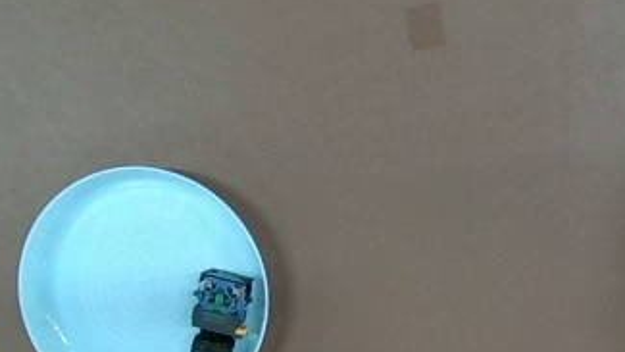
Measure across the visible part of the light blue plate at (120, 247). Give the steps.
True span ≈ 18.2 cm
Edges: (20, 293), (266, 293)
Span in pixels = 266 − 20 = 246 px
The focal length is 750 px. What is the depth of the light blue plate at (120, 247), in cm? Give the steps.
Distance = focal length × true span / span in pixels = 750 × 18.2 / 246 = 55.5 cm
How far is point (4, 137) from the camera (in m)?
0.542
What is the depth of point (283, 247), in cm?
54.2
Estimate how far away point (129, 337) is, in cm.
55.6
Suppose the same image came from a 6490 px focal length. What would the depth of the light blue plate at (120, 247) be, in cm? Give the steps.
Distance = focal length × true span / span in pixels = 6490 × 18.2 / 246 = 480.2 cm
